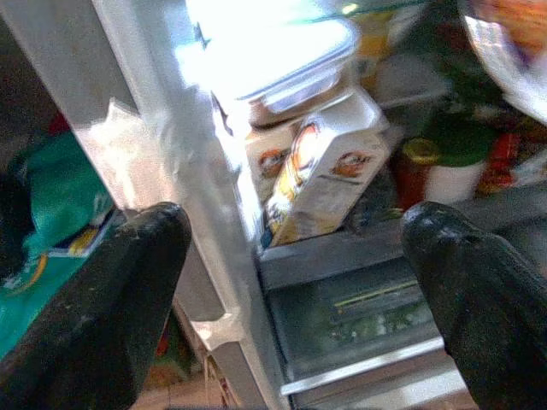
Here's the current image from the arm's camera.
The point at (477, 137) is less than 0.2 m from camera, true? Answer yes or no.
No

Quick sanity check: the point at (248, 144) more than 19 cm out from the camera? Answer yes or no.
Yes

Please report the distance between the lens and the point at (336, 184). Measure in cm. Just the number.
35.7

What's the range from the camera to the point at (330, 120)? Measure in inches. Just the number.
13.0

